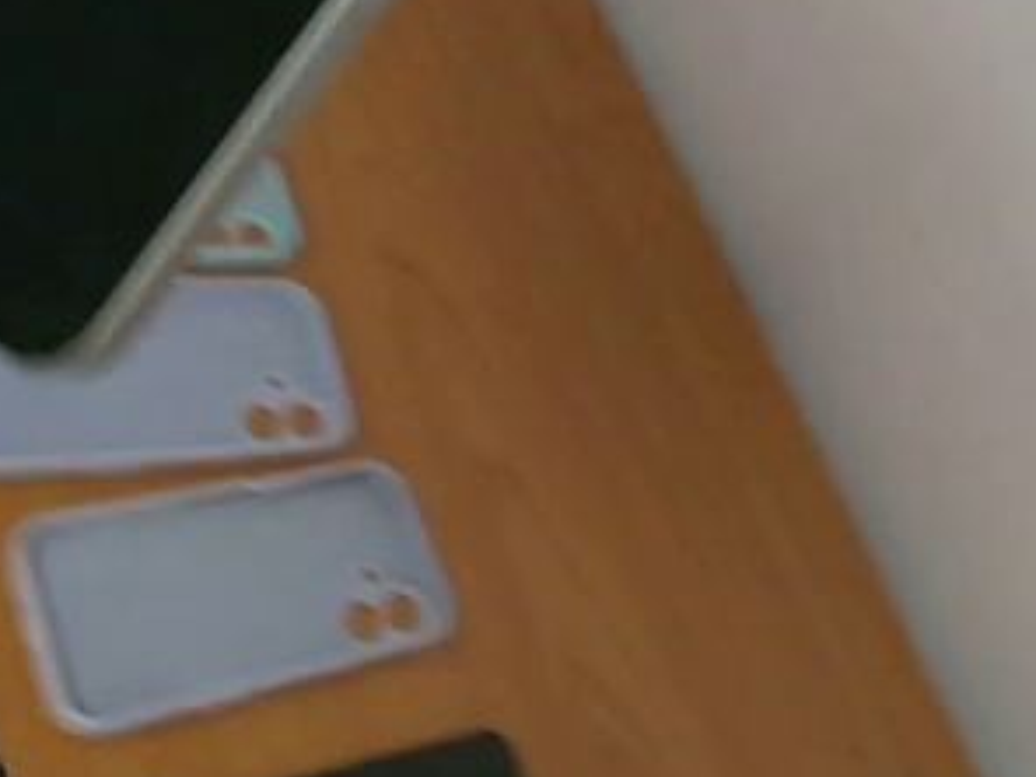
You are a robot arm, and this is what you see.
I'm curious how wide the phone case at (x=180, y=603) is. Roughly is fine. Just about 8 centimetres.
